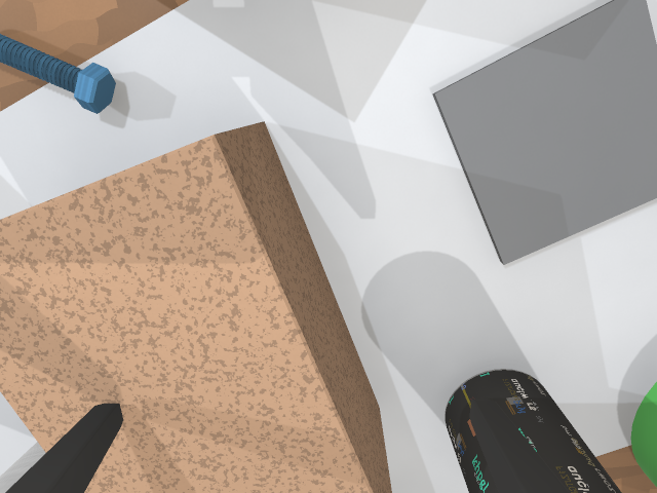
Looking at the wrist camera feed, what's the up/down separation between the box at (189, 329) and the gripper's pointing line? I need it in cm. Digits only. Count up as positive.
Answer:
2.4
Looking at the wrist camera feed, what's the up/down separation between the bolt and the gripper's pointing line? I need it in cm. Digits only. Use signs: + is up.
Answer:
9.0
Looking at the wrist camera feed, what's the up/down separation between the tile at (561, 128) and the gripper's pointing line? I need it in cm. Digits only. Use signs: + is up.
Answer:
7.3
Looking at the wrist camera feed, what's the up/down separation between the surface at (95, 192) and the gripper's pointing line? I need it in cm. Digits only. Use signs: + is up.
Answer:
6.2
Looking at the wrist camera feed, what's the up/down separation between the surface at (248, 105) and the gripper's pointing line? I need it in cm. Digits only. Positive means up.
Answer:
8.1
